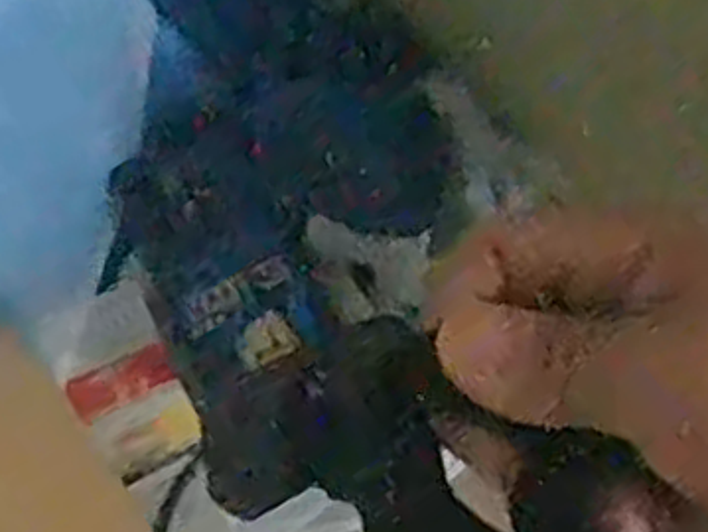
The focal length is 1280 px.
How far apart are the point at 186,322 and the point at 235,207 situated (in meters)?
0.069

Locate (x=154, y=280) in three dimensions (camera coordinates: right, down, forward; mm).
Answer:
(-103, 8, 657)

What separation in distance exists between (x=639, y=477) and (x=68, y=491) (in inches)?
13.44

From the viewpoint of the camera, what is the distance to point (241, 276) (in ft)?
2.175

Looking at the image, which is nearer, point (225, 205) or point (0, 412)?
point (0, 412)

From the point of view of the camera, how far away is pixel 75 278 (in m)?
0.651

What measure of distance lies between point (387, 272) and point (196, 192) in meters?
0.111

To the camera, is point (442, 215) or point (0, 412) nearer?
point (0, 412)

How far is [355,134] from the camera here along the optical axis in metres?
0.688

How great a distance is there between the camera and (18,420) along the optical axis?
595 millimetres

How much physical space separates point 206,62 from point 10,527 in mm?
277

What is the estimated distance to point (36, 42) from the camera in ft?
2.199

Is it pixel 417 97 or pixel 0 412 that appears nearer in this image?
pixel 0 412

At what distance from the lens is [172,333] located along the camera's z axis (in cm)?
64.8

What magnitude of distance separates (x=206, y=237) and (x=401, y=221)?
0.102m

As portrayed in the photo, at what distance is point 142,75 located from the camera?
683mm

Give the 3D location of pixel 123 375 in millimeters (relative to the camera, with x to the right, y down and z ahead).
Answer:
(-116, 55, 635)

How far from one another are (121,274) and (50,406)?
8.3cm

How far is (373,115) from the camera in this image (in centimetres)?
68.8

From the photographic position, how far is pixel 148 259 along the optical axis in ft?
2.171

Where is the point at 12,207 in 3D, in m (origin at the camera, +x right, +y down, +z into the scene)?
(-0.175, -0.030, 0.652)
